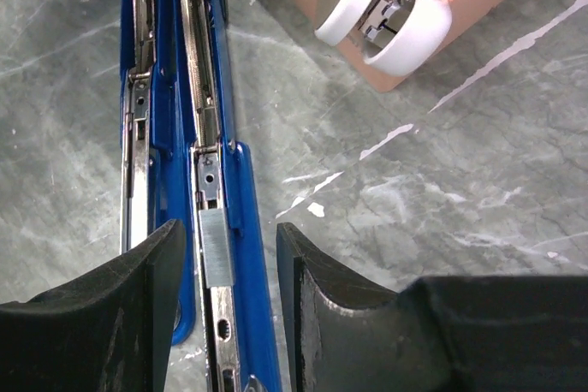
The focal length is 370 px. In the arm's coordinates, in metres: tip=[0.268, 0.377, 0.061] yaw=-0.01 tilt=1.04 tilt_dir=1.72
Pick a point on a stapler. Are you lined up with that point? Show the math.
Stapler: pixel (393, 14)
Going straight down, the gripper lands at: (255, 233)
Error right in the image: about 0.062 m
Error up in the image: about 0.070 m
Image right, in the arm's axes = (cos(yaw), sin(yaw)) = (cos(-0.01), sin(-0.01)) = (1.000, -0.010)
Image up, in the arm's axes = (-sin(yaw), cos(yaw)) = (0.010, 1.000)
Move = error right * image right + error up * image up = 0.062 * (1.000, -0.010) + 0.070 * (0.010, 1.000) = (0.063, 0.069) m
Target = tip + move = (0.268, 0.377) + (0.063, 0.069) = (0.331, 0.446) m
Length of the move = sqrt(0.063^2 + 0.069^2) = 0.093 m
Lined up (within 0.02 m)? 0.093 >= 0.02, so no
